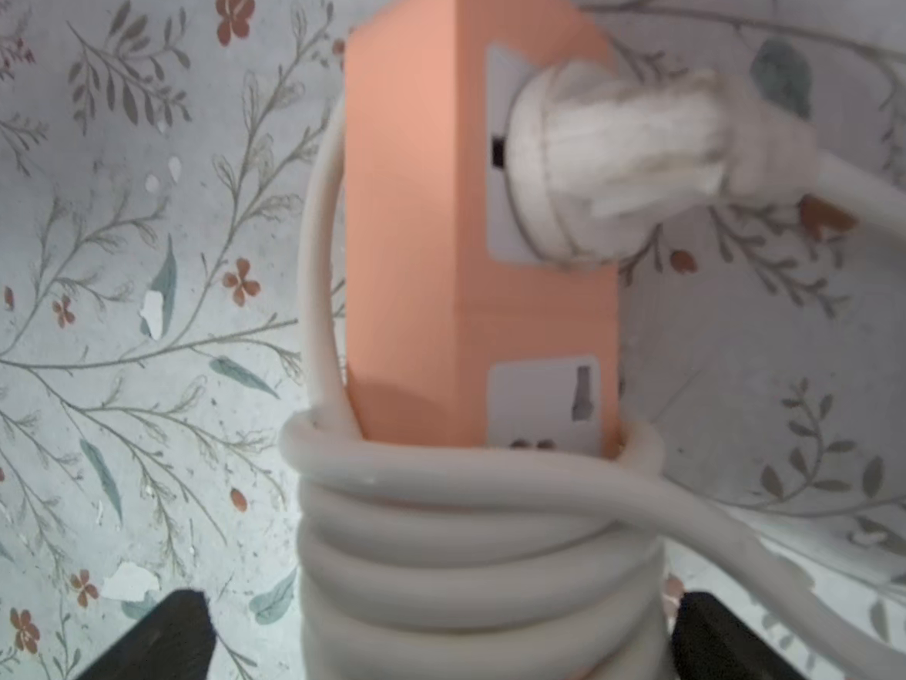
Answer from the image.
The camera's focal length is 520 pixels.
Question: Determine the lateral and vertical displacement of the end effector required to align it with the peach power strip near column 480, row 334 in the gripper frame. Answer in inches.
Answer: Move 0.2 in to the right and 1.9 in up.

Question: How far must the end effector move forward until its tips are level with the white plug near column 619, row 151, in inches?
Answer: Roughly 0.9 in ahead of the tips.

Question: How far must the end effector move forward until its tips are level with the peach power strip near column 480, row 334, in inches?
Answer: Roughly 0.6 in ahead of the tips.

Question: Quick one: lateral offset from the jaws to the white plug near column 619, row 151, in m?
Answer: My estimate is 0.027 m to the right.

